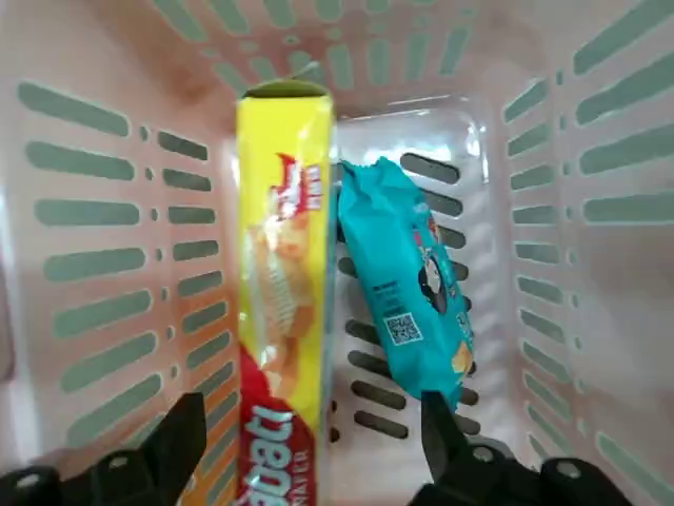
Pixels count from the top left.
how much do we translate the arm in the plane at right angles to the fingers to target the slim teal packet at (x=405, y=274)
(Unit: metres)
right 0.039 meters, then up 0.042 meters
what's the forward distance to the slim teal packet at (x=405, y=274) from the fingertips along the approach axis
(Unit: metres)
0.034 meters
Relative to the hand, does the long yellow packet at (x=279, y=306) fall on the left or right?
left
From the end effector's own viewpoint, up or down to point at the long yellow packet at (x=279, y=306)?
up
